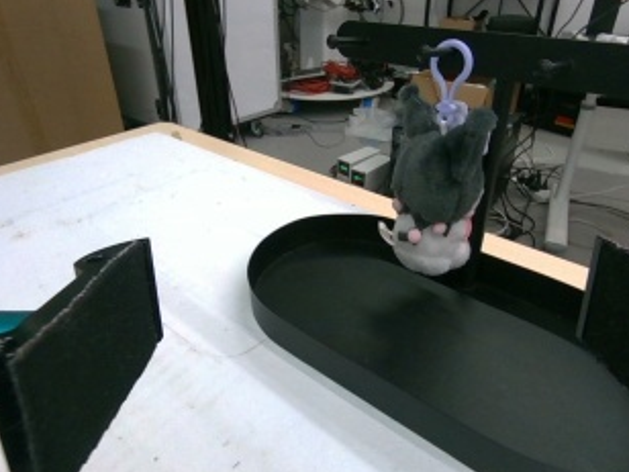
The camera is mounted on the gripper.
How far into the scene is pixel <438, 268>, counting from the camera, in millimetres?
311 millimetres
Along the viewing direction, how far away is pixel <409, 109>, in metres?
0.296 metres
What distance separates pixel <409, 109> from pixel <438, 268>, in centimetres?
11.1 centimetres
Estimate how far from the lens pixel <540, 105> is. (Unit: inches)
98.5 inches
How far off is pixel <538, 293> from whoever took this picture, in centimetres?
33.0 centimetres
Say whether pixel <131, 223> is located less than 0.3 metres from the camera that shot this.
nope
